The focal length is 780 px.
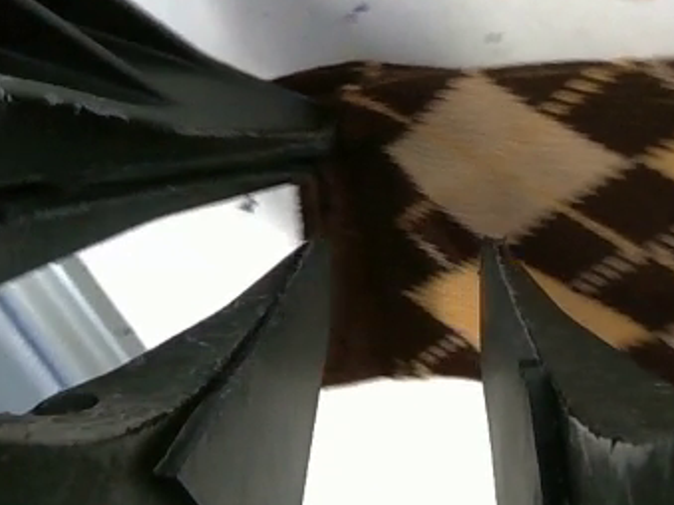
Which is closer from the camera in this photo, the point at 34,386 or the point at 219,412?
the point at 219,412

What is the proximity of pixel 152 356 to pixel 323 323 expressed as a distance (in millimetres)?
55

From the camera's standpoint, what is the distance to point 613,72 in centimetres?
12.8

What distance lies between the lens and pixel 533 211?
0.15 m

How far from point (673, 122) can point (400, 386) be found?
0.398 ft

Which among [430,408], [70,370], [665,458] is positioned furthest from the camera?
[70,370]

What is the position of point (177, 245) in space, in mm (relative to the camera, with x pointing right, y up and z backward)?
(-50, 3, -260)

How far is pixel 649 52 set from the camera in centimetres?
12.9

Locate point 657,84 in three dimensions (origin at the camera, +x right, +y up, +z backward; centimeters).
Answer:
(5.3, 2.8, -12.3)

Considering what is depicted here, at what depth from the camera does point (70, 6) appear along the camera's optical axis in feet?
0.50

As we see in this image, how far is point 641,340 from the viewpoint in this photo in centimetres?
15.0

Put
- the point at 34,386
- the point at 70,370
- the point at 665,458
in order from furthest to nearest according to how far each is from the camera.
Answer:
the point at 34,386
the point at 70,370
the point at 665,458

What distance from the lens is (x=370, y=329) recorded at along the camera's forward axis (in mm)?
191

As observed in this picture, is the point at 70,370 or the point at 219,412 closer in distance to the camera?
the point at 219,412

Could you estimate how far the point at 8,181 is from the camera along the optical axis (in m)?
0.12

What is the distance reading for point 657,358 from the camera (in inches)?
5.87

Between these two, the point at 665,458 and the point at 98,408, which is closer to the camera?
the point at 665,458

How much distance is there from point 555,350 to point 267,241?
0.470 feet

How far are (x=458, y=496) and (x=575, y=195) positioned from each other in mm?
119

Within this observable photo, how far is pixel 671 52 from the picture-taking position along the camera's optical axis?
0.13 meters

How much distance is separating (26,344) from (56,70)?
0.859ft

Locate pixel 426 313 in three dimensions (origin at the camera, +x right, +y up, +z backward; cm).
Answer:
(2.1, -1.4, -18.3)

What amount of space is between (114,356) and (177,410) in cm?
26.1
